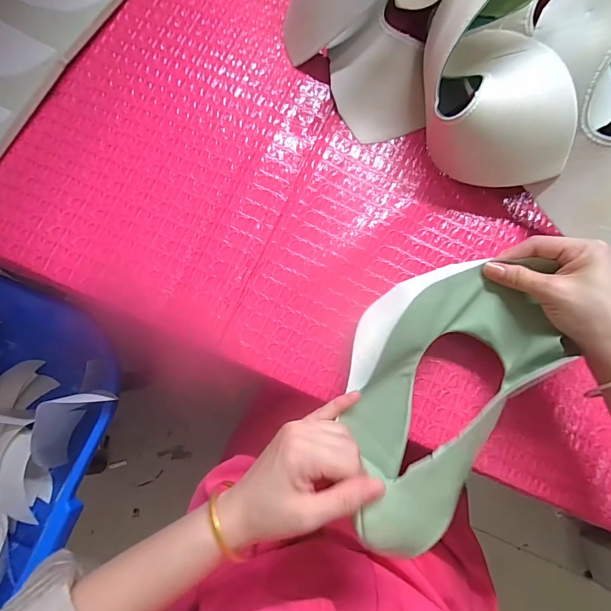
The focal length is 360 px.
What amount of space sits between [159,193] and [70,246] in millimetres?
99

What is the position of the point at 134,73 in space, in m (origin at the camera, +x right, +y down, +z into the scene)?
(-0.182, -0.247, 0.384)

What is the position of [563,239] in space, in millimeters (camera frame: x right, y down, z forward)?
(194, -50, 271)

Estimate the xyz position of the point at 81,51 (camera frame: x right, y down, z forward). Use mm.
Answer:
(-237, -269, 381)

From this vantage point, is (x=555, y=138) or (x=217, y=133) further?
(x=217, y=133)

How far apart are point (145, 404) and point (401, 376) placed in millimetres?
1019

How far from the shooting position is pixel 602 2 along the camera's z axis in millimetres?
286

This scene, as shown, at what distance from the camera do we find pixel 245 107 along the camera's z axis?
0.38 meters

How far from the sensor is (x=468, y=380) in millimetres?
325

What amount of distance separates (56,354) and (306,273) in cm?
55.0

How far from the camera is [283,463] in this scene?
231 mm

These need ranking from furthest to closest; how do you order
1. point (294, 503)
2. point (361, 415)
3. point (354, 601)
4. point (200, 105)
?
point (200, 105), point (354, 601), point (361, 415), point (294, 503)

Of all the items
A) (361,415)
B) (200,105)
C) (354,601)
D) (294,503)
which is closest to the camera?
(294,503)

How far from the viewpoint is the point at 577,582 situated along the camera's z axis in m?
0.98

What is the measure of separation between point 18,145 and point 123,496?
1011 millimetres

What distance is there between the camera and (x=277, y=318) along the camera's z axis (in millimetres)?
338

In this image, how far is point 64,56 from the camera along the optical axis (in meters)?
0.37

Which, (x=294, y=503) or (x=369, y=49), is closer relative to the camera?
(x=294, y=503)

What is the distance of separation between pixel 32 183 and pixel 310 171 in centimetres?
27.9

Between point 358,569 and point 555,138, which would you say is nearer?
point 555,138

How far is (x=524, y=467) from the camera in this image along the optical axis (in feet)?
1.03

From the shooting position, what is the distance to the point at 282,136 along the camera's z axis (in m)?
0.37

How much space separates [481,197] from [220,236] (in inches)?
10.20
